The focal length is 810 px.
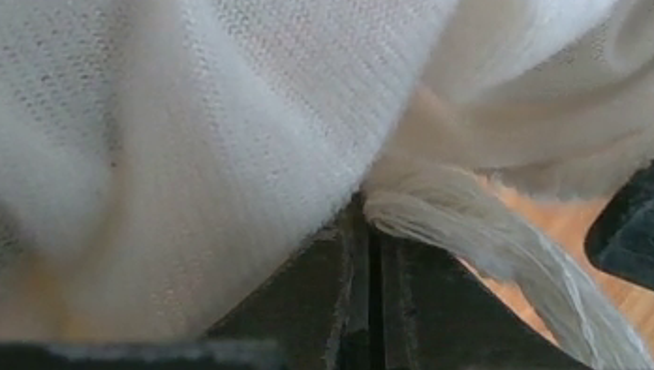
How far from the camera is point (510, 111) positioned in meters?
0.100

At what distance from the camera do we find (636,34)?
0.319 ft

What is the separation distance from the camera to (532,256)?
100mm

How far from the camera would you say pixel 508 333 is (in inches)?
3.18

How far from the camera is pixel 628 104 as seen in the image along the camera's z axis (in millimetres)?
97

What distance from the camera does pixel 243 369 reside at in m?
0.036

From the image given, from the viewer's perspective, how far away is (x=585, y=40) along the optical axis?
0.095 metres
